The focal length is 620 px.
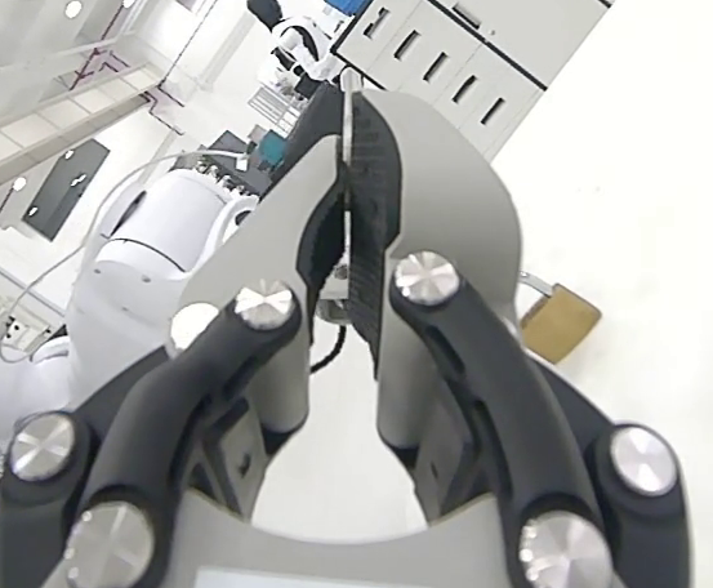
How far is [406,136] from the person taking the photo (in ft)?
0.332

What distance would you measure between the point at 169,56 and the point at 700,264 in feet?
21.013

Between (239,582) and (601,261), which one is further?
(601,261)

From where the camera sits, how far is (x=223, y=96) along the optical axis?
5844 mm

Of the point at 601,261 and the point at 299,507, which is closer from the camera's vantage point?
the point at 601,261

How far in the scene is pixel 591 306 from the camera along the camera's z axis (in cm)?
38.1

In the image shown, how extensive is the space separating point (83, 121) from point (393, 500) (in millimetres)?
6174

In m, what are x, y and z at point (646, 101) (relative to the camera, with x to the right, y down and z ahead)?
(0.219, -0.141, 0.447)

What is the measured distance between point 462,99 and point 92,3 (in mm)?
4831

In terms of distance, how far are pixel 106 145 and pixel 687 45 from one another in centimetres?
623.7

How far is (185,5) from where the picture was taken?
225.95 inches

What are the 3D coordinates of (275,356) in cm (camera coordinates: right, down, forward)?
(-1.1, 0.8, 9.0)

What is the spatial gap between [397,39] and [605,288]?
227.3cm

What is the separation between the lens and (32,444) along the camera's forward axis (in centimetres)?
7.7

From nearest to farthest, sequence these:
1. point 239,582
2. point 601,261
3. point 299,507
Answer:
point 239,582
point 601,261
point 299,507

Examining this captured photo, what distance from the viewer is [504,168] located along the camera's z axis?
639 mm

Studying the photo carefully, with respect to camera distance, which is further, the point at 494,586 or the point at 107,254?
the point at 107,254

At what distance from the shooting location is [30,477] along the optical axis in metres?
0.074

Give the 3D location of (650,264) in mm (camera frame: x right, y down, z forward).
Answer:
(168, -17, 361)

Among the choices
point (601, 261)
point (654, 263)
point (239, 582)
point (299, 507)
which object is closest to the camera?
point (239, 582)

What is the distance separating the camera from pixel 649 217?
0.384m

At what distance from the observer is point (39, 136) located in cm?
552.7

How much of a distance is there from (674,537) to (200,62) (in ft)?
20.724
